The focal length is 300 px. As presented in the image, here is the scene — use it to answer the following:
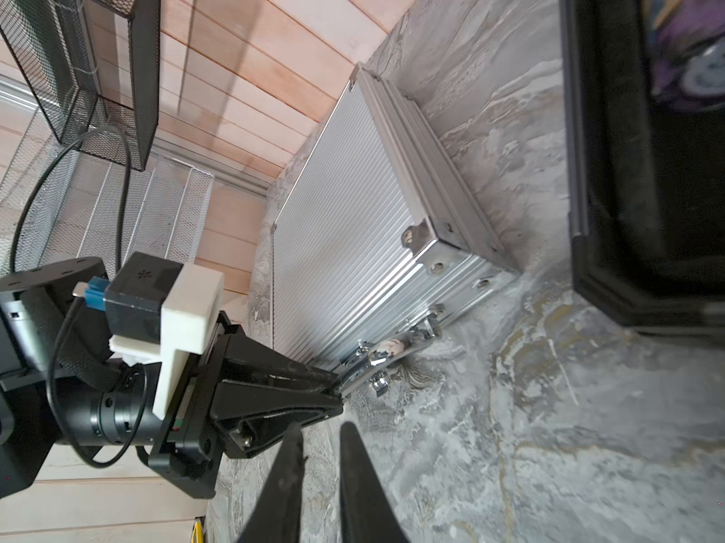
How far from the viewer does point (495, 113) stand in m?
0.21

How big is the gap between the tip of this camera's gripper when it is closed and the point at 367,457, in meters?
0.03

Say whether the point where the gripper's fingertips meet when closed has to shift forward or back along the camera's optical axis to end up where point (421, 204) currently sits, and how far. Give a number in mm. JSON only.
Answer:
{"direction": "forward", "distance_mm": 58}

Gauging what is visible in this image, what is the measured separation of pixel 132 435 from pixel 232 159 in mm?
632

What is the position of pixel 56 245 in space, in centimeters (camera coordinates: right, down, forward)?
(-58.1, -4.6, 50.3)

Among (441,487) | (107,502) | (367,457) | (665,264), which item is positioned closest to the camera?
(367,457)

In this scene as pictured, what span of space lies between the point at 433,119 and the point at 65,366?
1.034ft

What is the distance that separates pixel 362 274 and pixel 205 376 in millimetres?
113

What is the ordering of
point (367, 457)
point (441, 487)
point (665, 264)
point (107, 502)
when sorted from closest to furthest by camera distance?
point (367, 457) < point (665, 264) < point (441, 487) < point (107, 502)

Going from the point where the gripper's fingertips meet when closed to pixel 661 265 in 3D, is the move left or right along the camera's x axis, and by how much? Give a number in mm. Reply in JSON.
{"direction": "right", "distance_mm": 99}

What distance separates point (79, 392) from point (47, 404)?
0.076ft

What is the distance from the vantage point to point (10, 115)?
1.617 feet

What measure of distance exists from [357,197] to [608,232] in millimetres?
142

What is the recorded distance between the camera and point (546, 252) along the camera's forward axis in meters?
0.17

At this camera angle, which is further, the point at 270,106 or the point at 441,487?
the point at 270,106

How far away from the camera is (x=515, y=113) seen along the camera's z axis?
0.20 meters

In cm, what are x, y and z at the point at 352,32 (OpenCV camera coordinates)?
(-1.6, -31.9, 43.2)

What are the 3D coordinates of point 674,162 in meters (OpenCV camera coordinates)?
(0.100, -0.033, 0.113)

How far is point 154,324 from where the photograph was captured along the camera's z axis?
0.433ft

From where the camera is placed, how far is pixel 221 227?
69.6cm

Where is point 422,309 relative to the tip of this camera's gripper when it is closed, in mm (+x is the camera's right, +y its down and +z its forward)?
(45, -29, 85)

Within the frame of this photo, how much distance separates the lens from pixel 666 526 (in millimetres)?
118

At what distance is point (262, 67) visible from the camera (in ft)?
1.58

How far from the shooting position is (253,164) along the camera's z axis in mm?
693

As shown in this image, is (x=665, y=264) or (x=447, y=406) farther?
(x=447, y=406)

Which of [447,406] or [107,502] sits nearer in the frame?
[447,406]

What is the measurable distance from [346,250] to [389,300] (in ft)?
0.19
